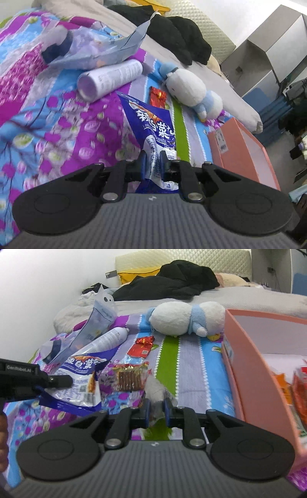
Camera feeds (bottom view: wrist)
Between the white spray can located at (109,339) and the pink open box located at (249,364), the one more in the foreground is the pink open box.
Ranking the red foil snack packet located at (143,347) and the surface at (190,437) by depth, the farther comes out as the red foil snack packet located at (143,347).
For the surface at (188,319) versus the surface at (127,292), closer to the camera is the surface at (188,319).
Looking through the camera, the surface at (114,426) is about 2.8 inches away.
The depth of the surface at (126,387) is 11.6 inches.
